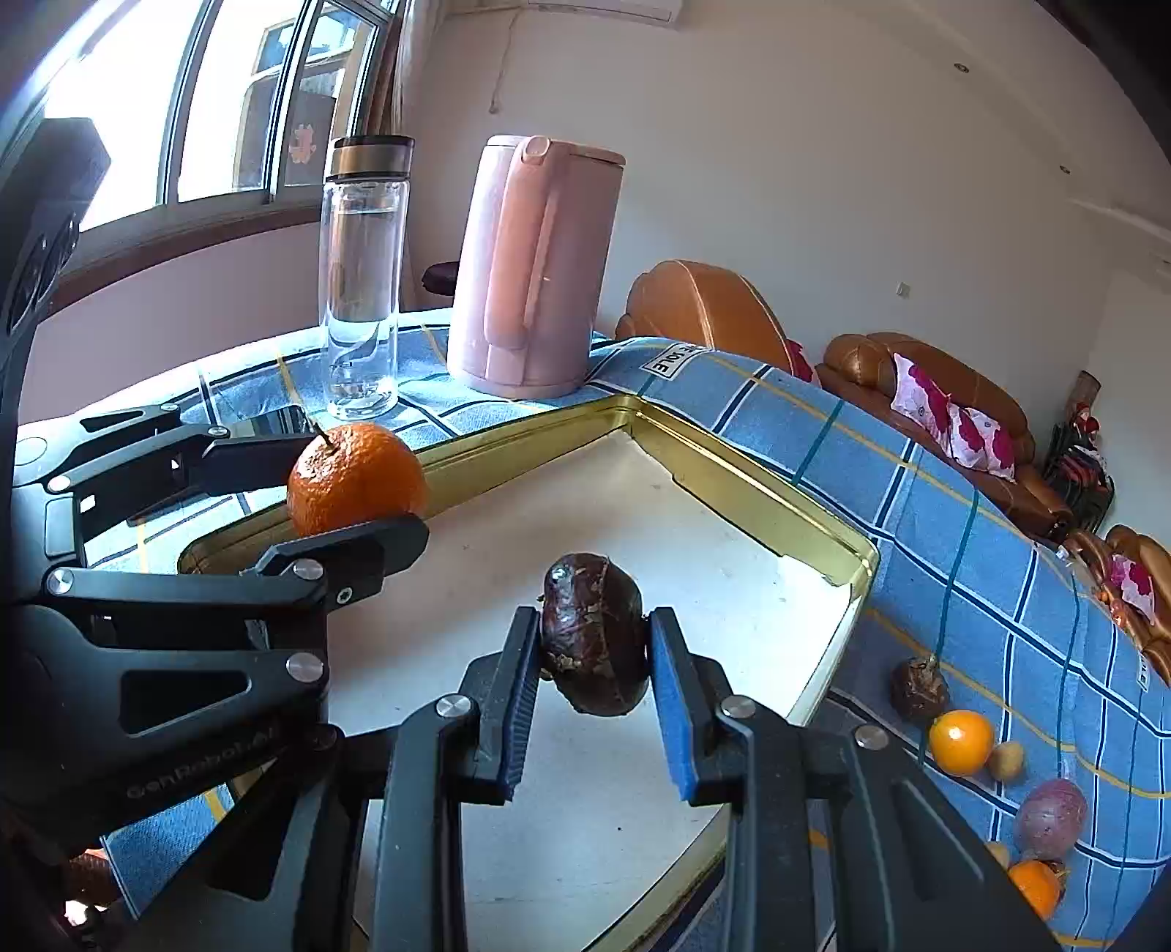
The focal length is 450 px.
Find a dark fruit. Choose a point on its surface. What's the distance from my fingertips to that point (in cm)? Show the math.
Where the fingertips would meet: pixel (594, 628), depth ~ 12.9 cm
Dark fruit: pixel (593, 643), depth ~ 10.3 cm
Forward = object depth - fingertip depth = 10.3 - 12.9 = -2.6 cm
Right of the fingertips ~ 0.0 cm
Down from the fingertips ~ -0.4 cm
Straight-line distance = sqrt(forward**2 + right**2 + down**2) = sqrt((-2.6)**2 + 0.0**2 + (-0.4)**2) = 2.6 cm
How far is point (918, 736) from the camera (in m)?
0.170
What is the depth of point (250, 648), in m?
0.070
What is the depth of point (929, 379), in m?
1.851
